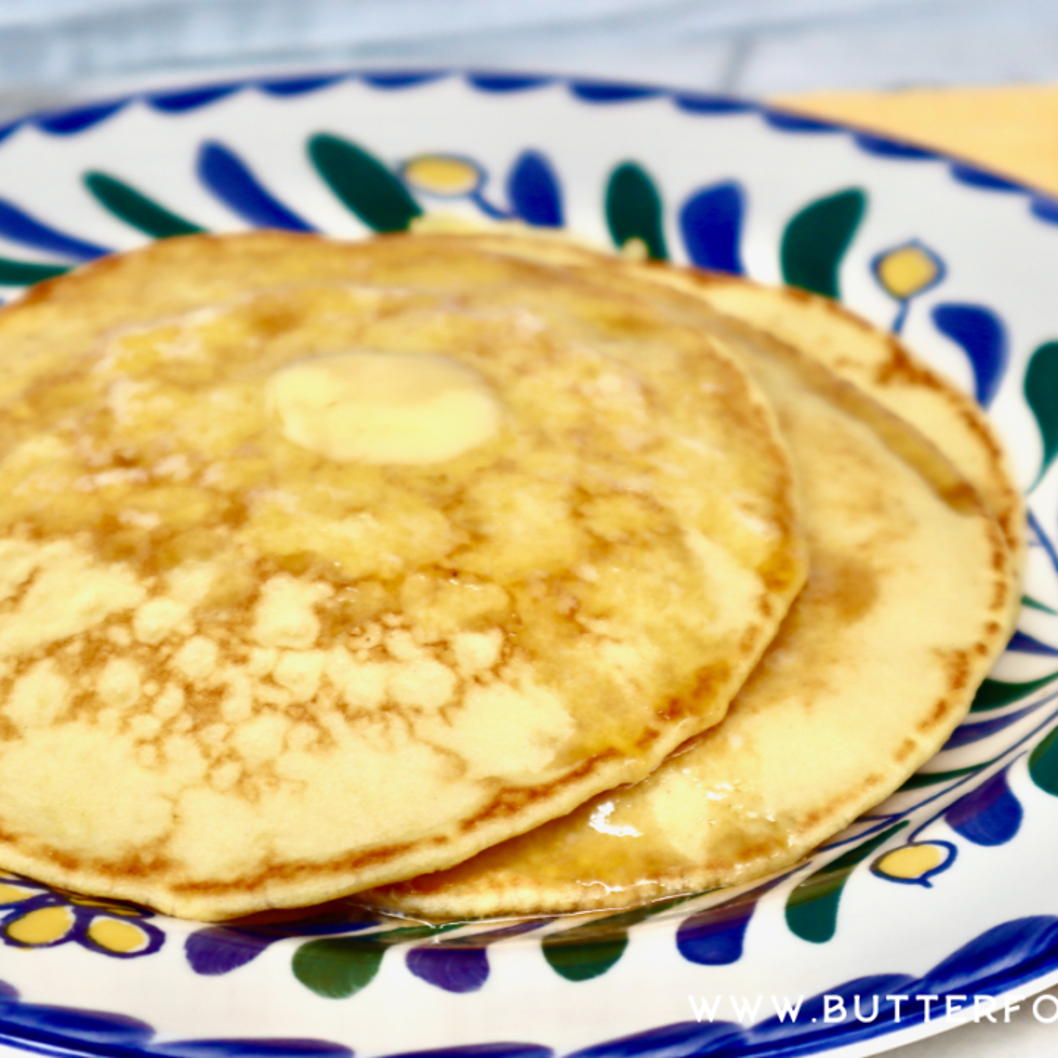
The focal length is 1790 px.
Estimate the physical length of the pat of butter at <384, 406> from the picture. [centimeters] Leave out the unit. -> 3.8
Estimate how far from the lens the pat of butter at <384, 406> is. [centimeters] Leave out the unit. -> 29.1
